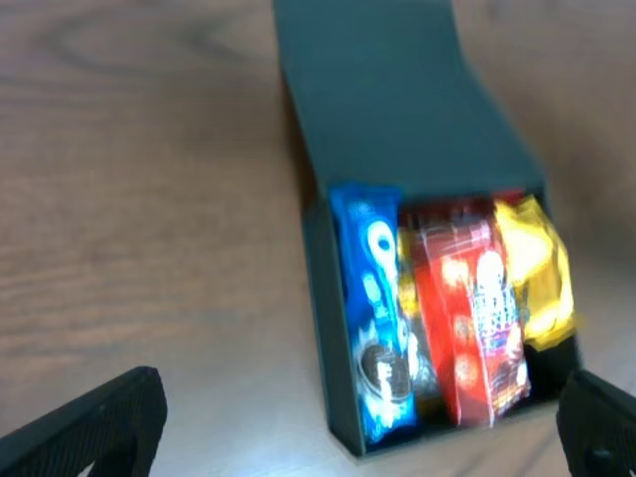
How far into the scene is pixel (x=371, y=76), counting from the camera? 41 centimeters.
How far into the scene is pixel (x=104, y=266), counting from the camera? 34 centimeters.
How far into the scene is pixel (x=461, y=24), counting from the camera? 47 centimeters.
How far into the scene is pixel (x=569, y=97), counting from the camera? 48 centimeters.
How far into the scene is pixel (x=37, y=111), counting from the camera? 35 centimeters.
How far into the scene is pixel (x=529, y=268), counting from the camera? 32 centimeters.
